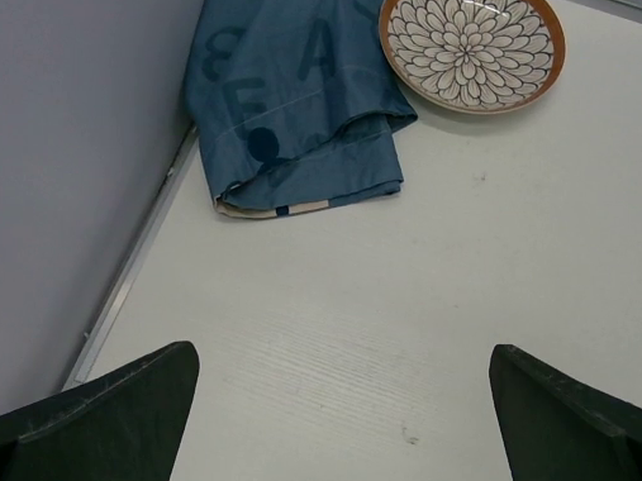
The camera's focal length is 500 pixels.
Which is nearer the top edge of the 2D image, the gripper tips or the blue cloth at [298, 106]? the blue cloth at [298, 106]
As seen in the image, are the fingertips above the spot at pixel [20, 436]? yes
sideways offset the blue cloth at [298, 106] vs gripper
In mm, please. left by 59 mm
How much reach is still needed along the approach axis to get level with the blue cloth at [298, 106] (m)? 0.368 m
